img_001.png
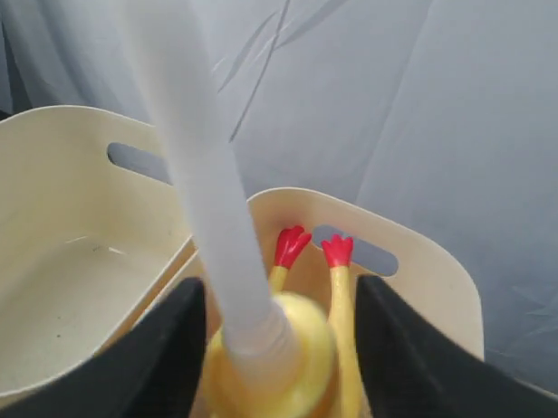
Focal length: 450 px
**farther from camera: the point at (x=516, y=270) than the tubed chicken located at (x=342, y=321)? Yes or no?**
Yes.

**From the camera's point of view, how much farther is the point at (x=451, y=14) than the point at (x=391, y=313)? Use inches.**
11.8

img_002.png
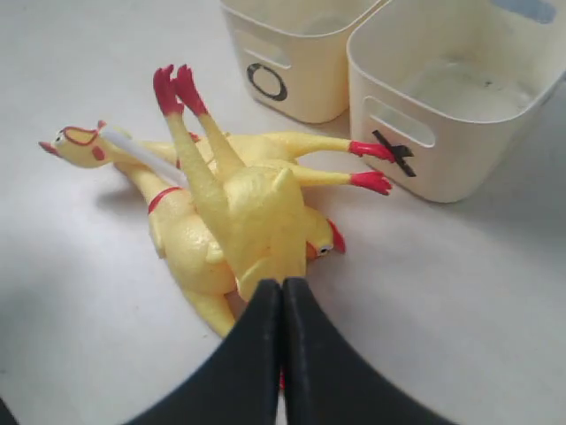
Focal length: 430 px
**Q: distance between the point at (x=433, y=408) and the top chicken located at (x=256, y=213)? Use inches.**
8.9

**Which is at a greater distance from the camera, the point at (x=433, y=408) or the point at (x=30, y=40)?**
point at (x=30, y=40)

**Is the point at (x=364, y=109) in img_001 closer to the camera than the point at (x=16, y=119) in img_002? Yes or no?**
Yes.

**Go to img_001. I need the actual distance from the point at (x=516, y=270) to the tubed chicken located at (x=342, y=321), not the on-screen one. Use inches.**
11.6

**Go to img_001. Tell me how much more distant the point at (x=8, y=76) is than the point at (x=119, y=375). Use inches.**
31.3

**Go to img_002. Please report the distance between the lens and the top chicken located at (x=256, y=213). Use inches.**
13.3

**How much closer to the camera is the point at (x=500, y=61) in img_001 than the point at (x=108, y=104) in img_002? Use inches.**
8.6

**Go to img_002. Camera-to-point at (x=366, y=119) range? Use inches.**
17.6

